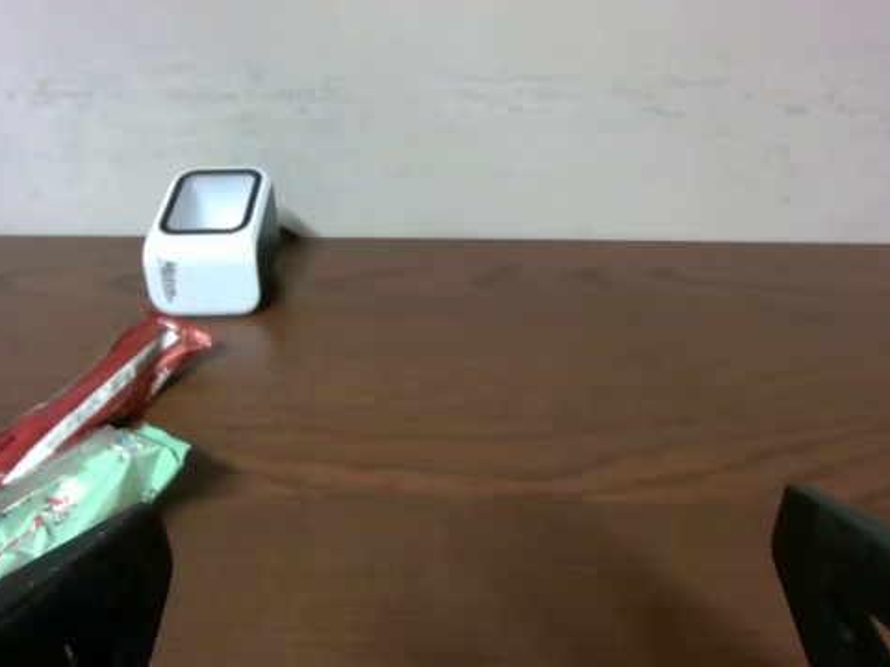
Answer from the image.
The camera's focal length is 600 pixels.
Q1. Is the teal pack left or right of the robot hand?
A1. left

Q2. What lateral offset separates the small white box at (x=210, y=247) from the gripper's fingertips? Round it.
A2. left: 0.19 m

Q3. How far to go forward till I'm level with the teal pack? Round it.
A3. 0.15 m

Q4. how far ahead along the gripper direction is the small white box
Round it.
A4. 0.37 m

